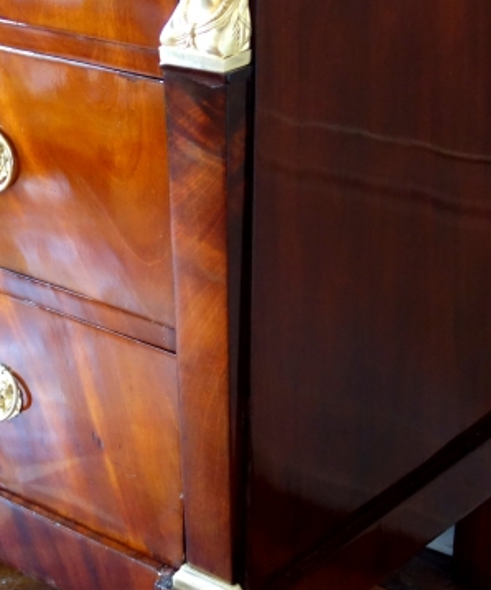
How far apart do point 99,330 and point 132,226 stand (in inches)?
3.6

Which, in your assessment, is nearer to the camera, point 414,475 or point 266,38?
point 266,38

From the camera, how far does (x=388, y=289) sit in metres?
0.93

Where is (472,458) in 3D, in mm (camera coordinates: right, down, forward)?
(185, 134, 1087)

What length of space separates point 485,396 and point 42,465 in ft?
1.24

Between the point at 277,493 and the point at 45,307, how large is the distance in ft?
0.67

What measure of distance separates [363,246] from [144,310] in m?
0.16

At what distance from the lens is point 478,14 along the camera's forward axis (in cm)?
93

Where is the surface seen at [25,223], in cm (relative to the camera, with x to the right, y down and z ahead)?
(-15, -5, 88)

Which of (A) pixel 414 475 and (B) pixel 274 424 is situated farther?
(A) pixel 414 475

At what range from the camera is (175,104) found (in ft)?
2.41

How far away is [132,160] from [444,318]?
0.31m

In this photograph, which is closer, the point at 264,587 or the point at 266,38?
the point at 266,38

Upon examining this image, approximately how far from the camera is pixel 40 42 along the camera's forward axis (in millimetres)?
818

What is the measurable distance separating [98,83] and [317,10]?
0.46 ft

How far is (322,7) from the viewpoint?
2.53 ft

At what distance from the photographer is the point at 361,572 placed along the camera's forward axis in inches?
39.0

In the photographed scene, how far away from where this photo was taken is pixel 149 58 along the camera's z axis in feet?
2.52

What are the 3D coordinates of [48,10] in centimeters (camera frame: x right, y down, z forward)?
(-12, -17, 80)

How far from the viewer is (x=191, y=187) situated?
2.48ft

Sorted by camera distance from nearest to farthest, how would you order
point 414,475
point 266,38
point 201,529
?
1. point 266,38
2. point 201,529
3. point 414,475

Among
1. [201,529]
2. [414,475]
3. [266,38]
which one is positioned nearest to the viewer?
[266,38]

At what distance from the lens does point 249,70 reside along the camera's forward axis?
729mm
